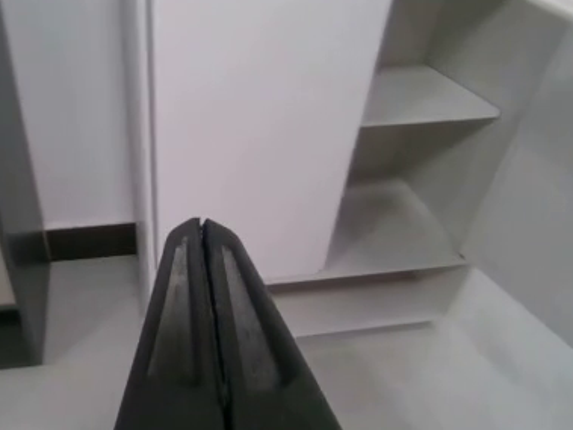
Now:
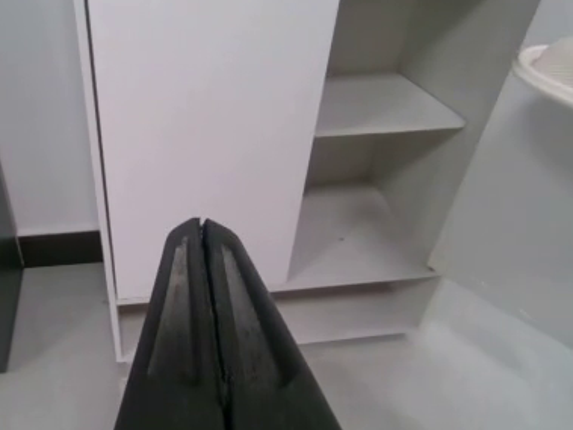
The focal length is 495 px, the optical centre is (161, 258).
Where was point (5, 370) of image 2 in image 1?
[41, 362]
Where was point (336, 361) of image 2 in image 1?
[362, 349]
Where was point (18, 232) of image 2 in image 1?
[46, 226]
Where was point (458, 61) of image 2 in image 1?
[492, 52]
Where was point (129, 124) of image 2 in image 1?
[180, 115]
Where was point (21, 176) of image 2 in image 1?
[52, 170]
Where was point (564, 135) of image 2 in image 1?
out of view
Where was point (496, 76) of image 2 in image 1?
[533, 66]
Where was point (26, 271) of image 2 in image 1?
[53, 265]
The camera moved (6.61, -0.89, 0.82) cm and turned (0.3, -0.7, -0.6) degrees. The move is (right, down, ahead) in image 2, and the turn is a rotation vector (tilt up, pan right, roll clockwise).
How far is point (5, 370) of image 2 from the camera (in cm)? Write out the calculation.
In image 1: (41, 362)
Lens distortion: small
With the camera's turn undone = (41, 362) rotated by (-0.3, 0.7, 0.6) degrees = (46, 363)
Parallax in x = 46 - 5 = 41 px
Pixels from centre = 46 - 161 = -115 px
Depth = (focal length * move right - pixels from centre * move ahead) / parallax = (495 * 6.61 - (-115) * 0.82) / 41 = (3271.95 - (-94.3)) / 41 = 3366.25 / 41 = 82.1 cm
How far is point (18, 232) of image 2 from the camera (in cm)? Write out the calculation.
In image 1: (46, 226)
Lens distortion: small
With the camera's turn undone = (46, 226) rotated by (-0.3, 0.7, 0.6) degrees = (53, 228)
Parallax in x = 53 - 18 = 35 px
Pixels from centre = 53 - 161 = -108 px
Depth = (focal length * move right - pixels from centre * move ahead) / parallax = (495 * 6.61 - (-108) * 0.82) / 35 = (3271.95 - (-88.56)) / 35 = 3360.51 / 35 = 96.0 cm
